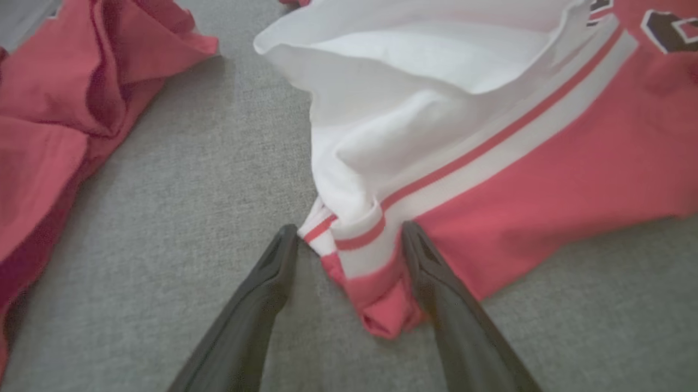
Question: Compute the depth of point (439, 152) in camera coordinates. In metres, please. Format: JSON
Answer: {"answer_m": 0.097}

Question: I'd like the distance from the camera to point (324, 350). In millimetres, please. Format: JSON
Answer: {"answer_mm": 84}

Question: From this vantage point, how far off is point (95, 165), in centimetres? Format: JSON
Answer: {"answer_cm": 11.8}

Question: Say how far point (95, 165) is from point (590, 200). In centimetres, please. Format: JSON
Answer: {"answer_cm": 20.3}

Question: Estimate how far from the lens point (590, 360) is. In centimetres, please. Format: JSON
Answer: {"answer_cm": 8.0}

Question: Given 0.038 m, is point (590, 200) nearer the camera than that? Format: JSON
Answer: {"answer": false}

